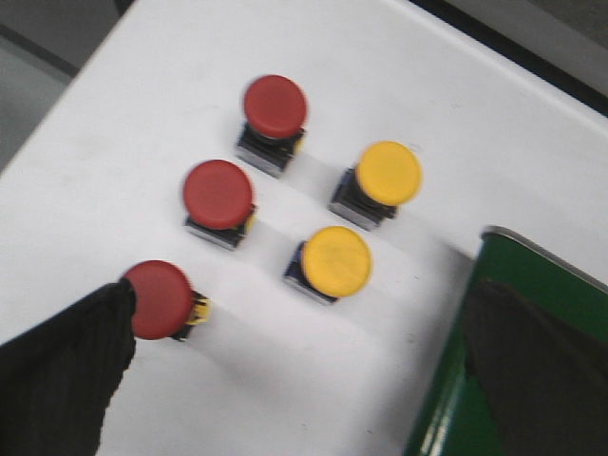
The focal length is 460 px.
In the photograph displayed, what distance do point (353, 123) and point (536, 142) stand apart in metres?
0.151

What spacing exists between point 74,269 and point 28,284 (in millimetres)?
27

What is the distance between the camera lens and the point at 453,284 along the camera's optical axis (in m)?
0.334

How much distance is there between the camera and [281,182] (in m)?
0.332

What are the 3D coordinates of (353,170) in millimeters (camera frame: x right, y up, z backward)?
(31, 23, -298)

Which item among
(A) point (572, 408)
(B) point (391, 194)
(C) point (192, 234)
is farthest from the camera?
(C) point (192, 234)

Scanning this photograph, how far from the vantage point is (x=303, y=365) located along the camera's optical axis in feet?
0.992

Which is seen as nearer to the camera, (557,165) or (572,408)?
(572,408)

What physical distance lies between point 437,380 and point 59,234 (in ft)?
0.801

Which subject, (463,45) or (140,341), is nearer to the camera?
(140,341)

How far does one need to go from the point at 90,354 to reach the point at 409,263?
27.6 cm

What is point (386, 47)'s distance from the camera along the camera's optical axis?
0.376 m

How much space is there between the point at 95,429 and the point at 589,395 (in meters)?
0.079

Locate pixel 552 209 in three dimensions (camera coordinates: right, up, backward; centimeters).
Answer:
(19.2, -0.2, -36.4)

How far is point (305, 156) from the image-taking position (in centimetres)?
34.1

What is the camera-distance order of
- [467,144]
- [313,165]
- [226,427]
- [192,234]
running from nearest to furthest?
1. [226,427]
2. [192,234]
3. [313,165]
4. [467,144]

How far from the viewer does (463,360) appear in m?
0.251

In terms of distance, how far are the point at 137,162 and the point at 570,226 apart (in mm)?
325

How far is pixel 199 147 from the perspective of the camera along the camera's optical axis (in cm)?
32.8

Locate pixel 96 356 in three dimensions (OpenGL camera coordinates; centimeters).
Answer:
(-3.7, -2.6, -8.3)

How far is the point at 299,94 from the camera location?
0.269 meters

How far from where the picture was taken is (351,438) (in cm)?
29.5

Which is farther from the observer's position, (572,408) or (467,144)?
(467,144)
